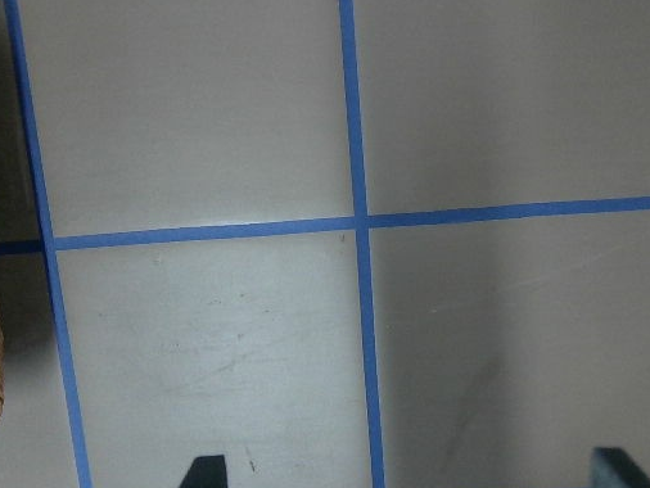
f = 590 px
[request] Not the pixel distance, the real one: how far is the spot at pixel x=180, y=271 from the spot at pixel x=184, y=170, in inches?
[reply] Roughly 3.0 in in a straight line.
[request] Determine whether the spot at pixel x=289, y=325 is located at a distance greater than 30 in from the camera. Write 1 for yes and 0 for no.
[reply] 0
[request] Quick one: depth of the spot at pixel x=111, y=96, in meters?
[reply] Maybe 0.443 m.
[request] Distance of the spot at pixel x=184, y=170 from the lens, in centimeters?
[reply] Its depth is about 44.9 cm.
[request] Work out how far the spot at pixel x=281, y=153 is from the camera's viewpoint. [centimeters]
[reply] Approximately 44.3 cm.
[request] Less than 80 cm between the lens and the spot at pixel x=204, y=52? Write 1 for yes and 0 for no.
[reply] 1
